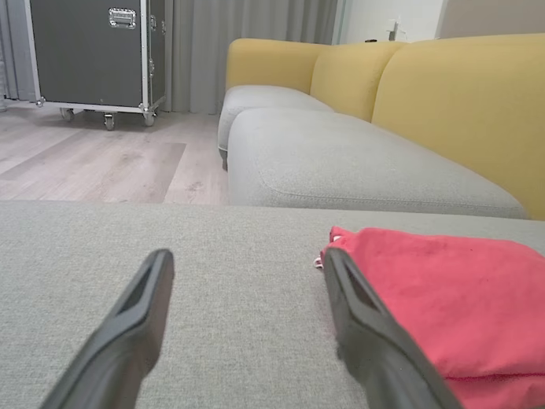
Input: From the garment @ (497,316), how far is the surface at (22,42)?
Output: 398.4 centimeters
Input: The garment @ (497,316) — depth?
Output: 25.4 centimeters
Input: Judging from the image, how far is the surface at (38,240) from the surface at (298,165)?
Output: 53.6 centimeters
